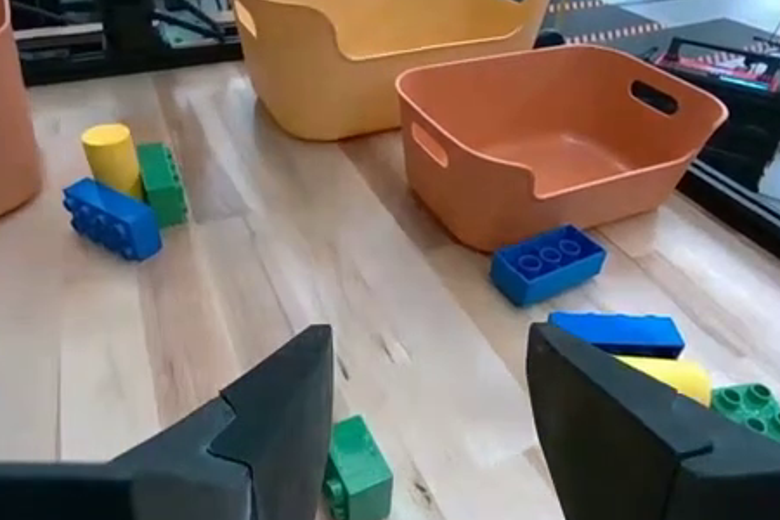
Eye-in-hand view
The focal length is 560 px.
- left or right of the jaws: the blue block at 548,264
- right
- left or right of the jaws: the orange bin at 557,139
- right
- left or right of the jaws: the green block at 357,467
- left
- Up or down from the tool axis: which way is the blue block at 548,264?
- down
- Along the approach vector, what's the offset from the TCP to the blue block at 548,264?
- 218 mm
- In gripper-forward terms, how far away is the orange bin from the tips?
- 396 mm
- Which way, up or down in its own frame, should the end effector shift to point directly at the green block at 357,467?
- down
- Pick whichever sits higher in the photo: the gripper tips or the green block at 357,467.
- the gripper tips
